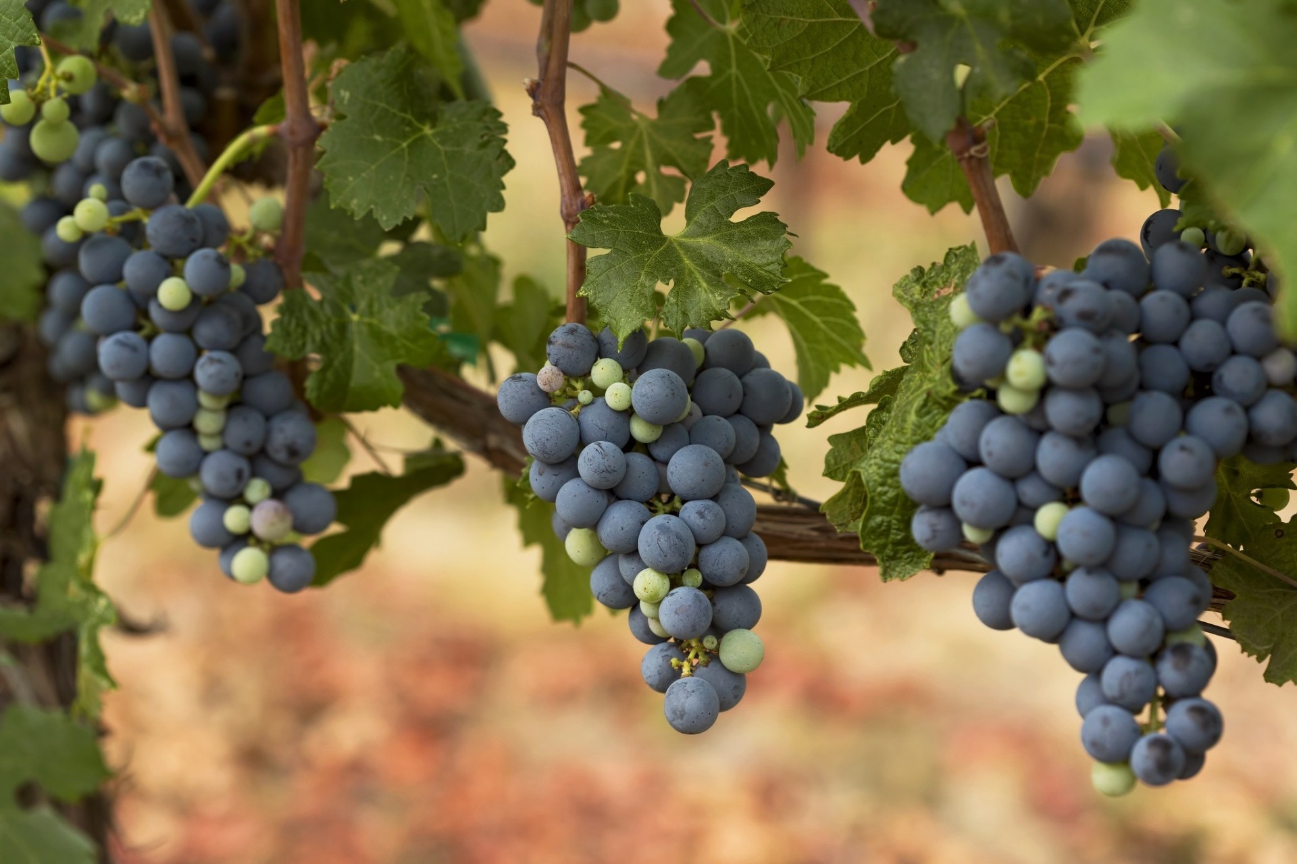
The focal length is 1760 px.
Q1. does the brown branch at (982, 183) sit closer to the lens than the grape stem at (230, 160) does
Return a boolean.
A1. true

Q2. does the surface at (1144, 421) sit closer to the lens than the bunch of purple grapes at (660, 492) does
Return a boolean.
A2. true

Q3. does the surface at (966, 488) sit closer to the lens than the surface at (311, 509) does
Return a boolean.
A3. true

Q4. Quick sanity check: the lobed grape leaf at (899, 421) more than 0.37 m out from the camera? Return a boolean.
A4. true

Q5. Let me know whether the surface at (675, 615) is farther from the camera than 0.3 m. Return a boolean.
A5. true

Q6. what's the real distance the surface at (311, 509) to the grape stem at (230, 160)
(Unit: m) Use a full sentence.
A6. The direct distance between the surface at (311, 509) and the grape stem at (230, 160) works out to 0.130 m.

